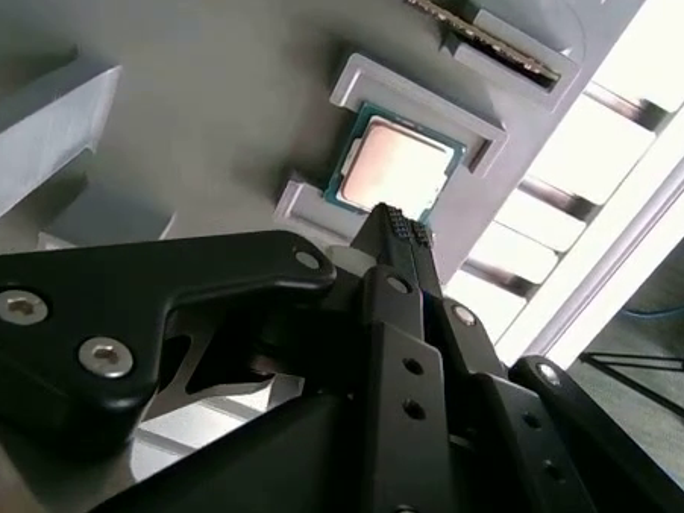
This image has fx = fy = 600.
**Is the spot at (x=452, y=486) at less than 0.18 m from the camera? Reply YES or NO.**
YES.

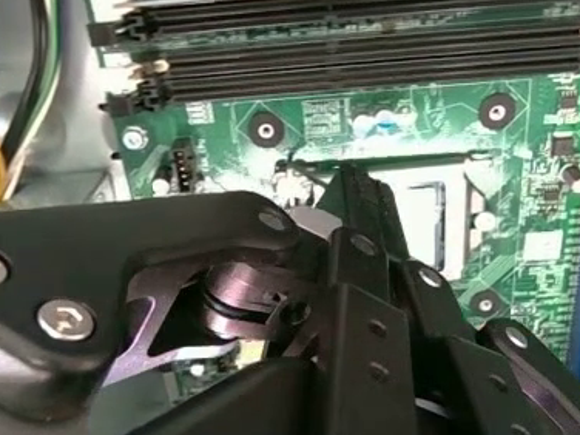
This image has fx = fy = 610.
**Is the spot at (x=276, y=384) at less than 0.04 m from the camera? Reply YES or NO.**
NO.

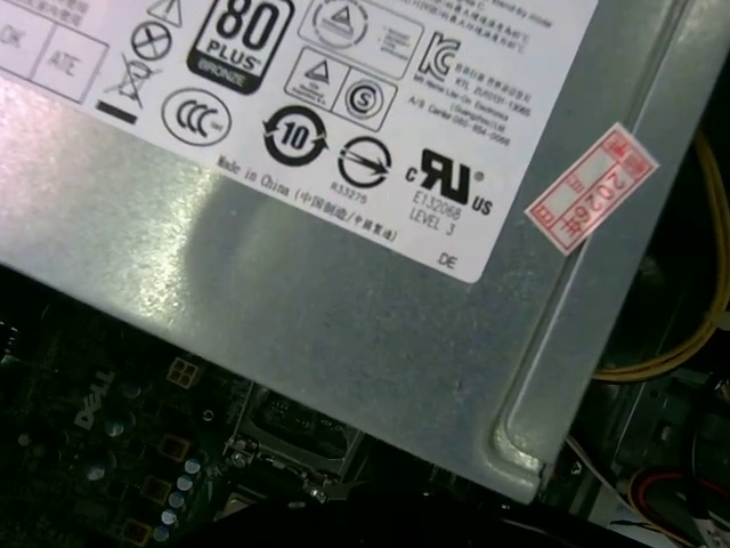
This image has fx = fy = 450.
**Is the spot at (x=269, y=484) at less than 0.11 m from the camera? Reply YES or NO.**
NO.

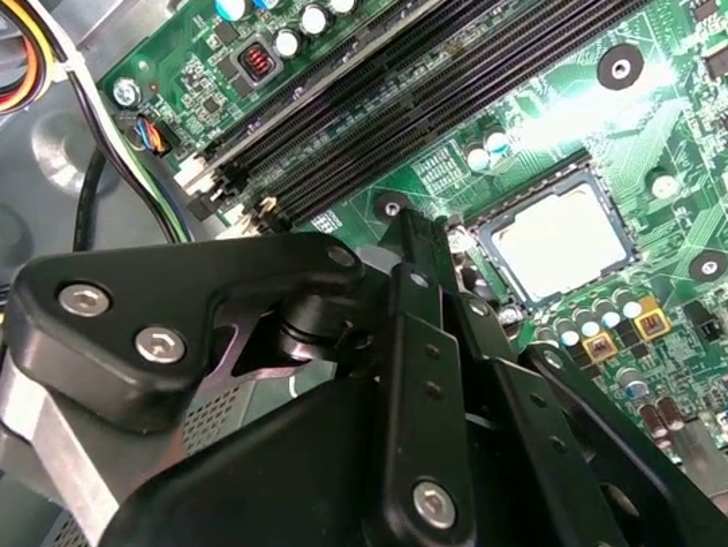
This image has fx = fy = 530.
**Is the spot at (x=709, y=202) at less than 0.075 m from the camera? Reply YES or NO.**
NO.

